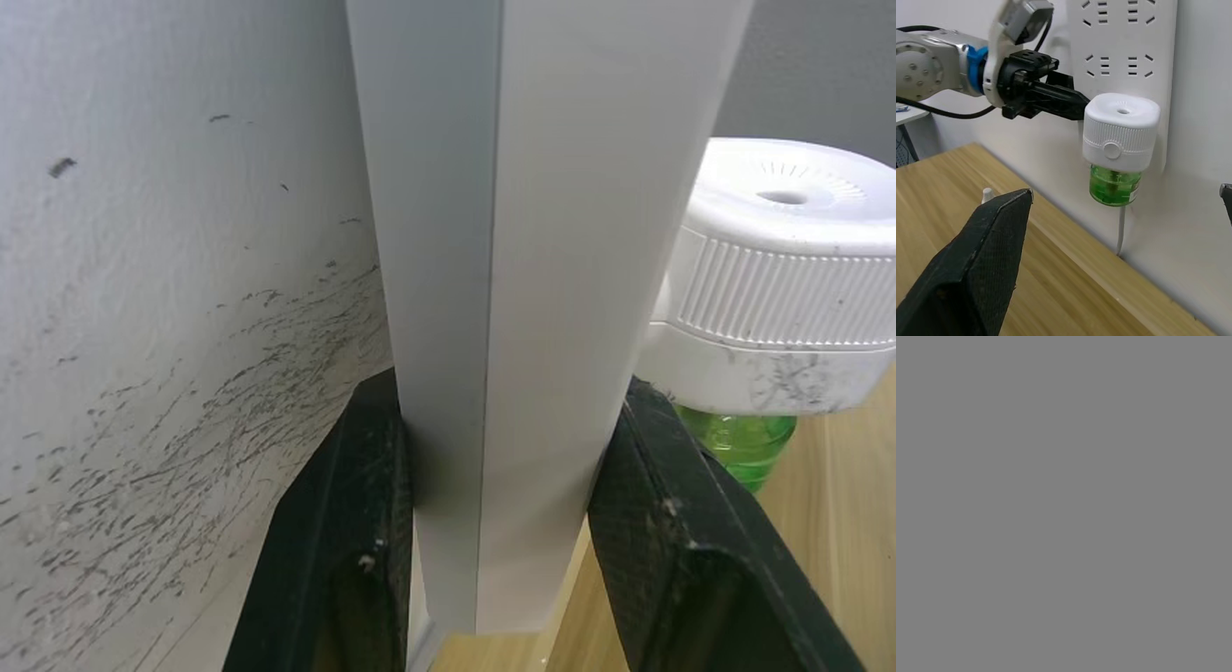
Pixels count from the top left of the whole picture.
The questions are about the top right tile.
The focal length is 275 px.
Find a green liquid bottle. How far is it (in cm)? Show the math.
Position in the image: (1115, 185)
Opposite edges: (1089, 183), (1136, 191)
Size in pixels = sqrt((1136 - 1089)^2 + (191 - 183)^2) = 48 px
Physical size ≈ 4.1 cm
Distance = focal length * physical size / size in pixels = 275 * 4.1 / 48 = 23.5 cm
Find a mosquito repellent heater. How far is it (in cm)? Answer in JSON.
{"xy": [1121, 133], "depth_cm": 19.5}
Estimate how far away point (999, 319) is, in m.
0.07
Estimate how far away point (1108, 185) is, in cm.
22.8
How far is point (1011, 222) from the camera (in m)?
0.08
